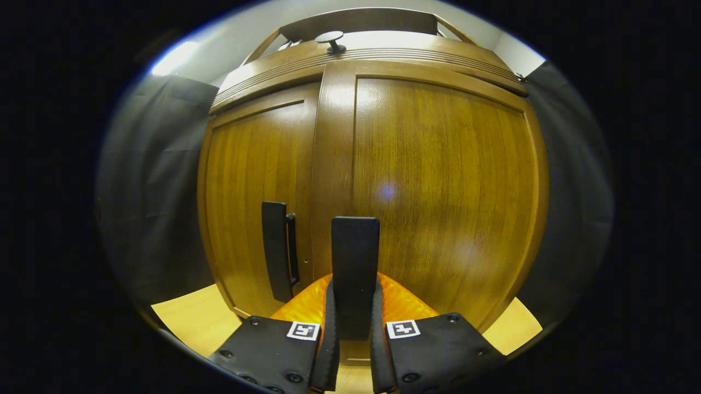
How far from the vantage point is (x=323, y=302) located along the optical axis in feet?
0.297

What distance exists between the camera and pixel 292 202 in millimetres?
174

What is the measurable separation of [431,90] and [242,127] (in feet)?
0.786

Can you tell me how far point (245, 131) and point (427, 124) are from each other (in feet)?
0.726

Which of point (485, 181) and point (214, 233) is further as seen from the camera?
point (214, 233)

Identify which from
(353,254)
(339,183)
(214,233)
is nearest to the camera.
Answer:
(353,254)

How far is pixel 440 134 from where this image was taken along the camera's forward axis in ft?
0.445

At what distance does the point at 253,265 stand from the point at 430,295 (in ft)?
0.760

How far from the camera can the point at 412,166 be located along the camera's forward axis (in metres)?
0.144

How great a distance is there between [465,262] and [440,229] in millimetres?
56

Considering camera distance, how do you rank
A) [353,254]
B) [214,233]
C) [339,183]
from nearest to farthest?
[353,254], [339,183], [214,233]

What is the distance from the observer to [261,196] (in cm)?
18.5

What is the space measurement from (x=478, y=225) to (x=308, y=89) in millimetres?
247

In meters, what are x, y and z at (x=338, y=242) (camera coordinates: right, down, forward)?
(-0.008, 0.029, 0.106)

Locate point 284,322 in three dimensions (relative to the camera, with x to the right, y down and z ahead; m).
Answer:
(-0.033, 0.068, 0.061)

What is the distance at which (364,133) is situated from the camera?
0.479ft

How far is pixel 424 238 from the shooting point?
147 mm

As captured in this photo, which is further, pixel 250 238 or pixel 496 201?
pixel 250 238

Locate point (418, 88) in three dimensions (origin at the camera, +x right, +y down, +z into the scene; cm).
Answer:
(6.7, -12.9, 13.3)

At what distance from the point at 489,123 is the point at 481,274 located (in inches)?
7.39

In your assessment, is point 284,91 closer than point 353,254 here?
No

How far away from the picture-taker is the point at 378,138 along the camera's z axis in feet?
0.477

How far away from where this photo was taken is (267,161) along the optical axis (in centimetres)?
17.9
